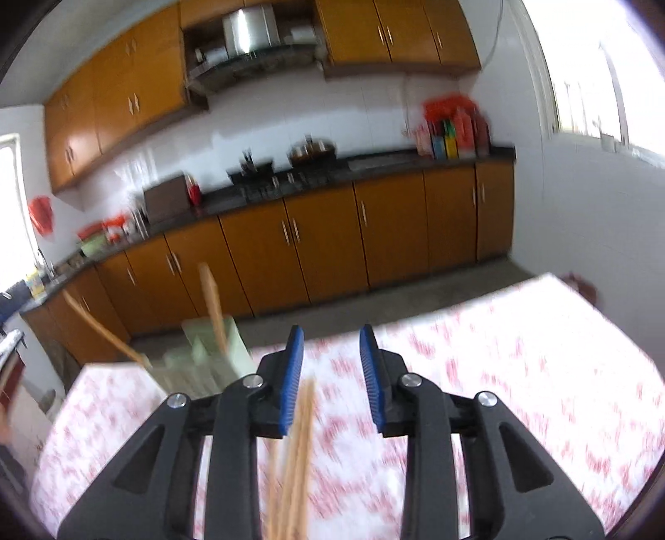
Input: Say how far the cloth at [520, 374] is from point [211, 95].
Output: about 2.18 meters
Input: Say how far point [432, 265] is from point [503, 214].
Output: about 0.66 meters
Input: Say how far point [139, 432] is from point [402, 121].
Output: about 2.08 meters
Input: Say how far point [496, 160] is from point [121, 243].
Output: about 2.63 meters
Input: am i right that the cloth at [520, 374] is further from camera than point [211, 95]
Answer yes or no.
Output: no
